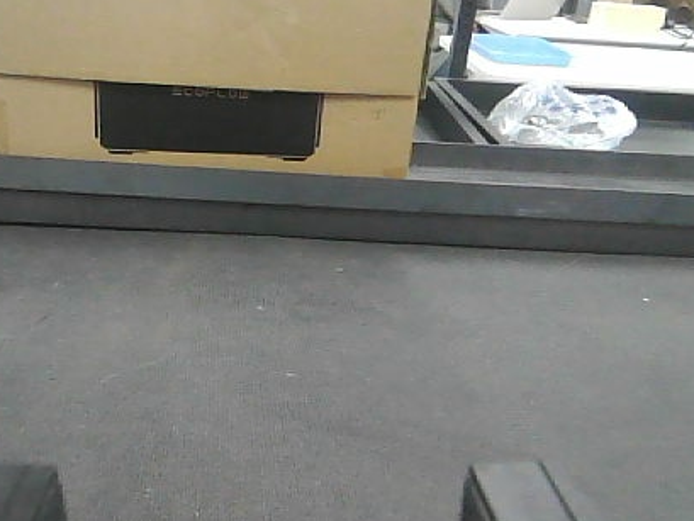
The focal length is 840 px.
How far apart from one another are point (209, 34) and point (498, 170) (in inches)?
20.12

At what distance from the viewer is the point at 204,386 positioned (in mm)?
655

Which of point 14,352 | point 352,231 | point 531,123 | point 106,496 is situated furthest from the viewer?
point 531,123

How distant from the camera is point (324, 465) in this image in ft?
1.930

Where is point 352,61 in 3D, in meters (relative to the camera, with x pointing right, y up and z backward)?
(0.005, 0.208, -0.895)

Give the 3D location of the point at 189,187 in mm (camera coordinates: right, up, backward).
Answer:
(-168, 78, -891)

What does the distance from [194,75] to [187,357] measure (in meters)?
0.324

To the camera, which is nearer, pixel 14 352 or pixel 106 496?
pixel 106 496

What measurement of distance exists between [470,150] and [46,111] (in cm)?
59.5

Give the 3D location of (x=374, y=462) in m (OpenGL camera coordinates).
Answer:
(0.019, -0.143, -0.598)

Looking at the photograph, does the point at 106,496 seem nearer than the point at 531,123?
Yes

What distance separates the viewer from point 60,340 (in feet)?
2.267

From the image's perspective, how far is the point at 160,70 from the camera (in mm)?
857

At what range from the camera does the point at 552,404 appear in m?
0.700

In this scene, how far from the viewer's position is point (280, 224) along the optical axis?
93.1 cm

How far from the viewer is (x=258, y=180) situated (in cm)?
89.9

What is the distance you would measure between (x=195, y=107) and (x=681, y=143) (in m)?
1.289

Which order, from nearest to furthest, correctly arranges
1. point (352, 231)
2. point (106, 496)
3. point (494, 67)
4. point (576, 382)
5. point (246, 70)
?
point (106, 496), point (576, 382), point (246, 70), point (352, 231), point (494, 67)

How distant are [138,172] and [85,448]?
384 millimetres

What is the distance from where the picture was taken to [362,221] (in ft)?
3.091

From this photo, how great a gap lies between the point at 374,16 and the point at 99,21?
279 millimetres

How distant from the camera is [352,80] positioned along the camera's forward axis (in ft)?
2.965

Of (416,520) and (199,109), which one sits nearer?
(416,520)
